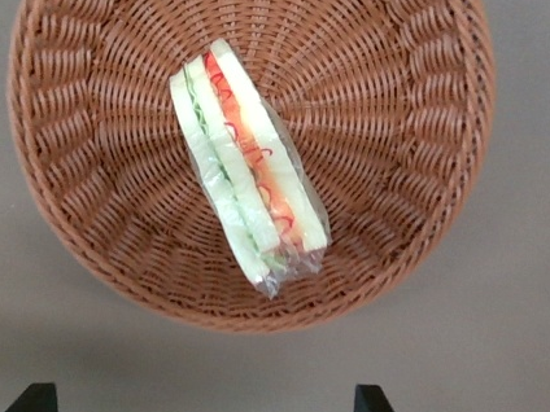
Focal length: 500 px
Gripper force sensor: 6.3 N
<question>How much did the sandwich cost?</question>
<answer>Can't tell from the photo.</answer>
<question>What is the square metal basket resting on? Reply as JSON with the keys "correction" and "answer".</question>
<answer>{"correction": "The basket is round and woven, not square and metal.", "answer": "a plain grey surface"}</answer>
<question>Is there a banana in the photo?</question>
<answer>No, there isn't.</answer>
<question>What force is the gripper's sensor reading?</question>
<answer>6.3 N</answer>
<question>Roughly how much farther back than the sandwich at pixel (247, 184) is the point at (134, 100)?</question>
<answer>around 6.5 cm</answer>
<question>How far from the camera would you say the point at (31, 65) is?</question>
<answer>around 29.3 cm</answer>
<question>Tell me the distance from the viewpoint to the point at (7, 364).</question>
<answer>around 41.5 cm</answer>
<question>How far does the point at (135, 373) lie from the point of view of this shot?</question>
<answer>around 42.2 cm</answer>
